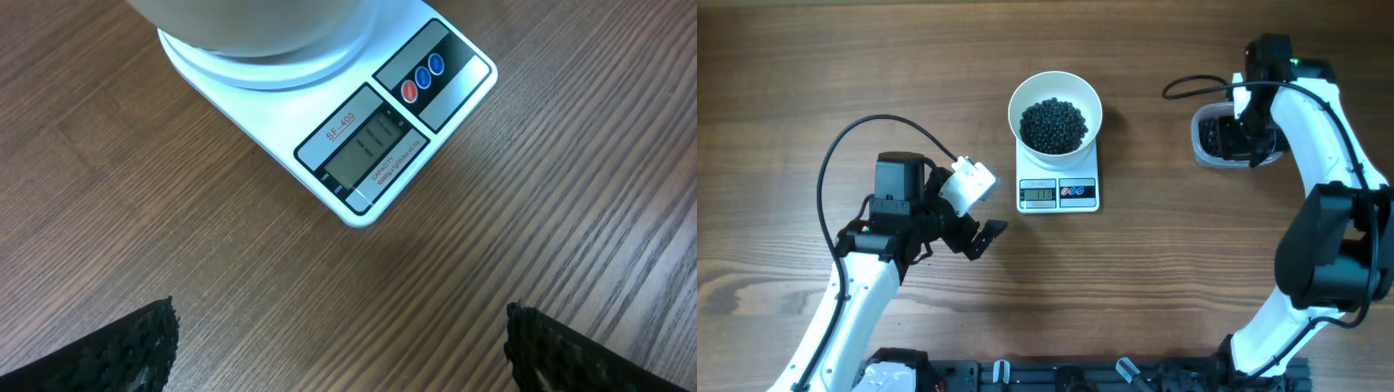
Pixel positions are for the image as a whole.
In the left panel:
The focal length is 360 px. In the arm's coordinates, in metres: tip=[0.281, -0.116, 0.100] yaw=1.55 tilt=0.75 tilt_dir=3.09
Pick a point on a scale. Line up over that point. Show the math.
Scale: at (370, 154)
Going straight down, the gripper lands at: (341, 312)
Error right in the picture ≈ 0.015 m
Error up in the picture ≈ 0.091 m
Picture right, in the arm's axes = (cos(yaw), sin(yaw)) = (cos(1.55), sin(1.55)) = (0.021, 1.000)
Picture up, in the arm's axes = (-sin(yaw), cos(yaw)) = (-1.000, 0.021)
Move = error right · picture right + error up · picture up = 0.015 · (0.021, 1.000) + 0.091 · (-1.000, 0.021) = (-0.091, 0.017) m
New position = tip + move = (0.281, -0.116) + (-0.091, 0.017) = (0.190, -0.099) m
Distance to move = √((-0.091)² + 0.017²) = 0.093 m
Lined up to begin with (within 0.02 m)? 0.093 ≥ 0.02, so no
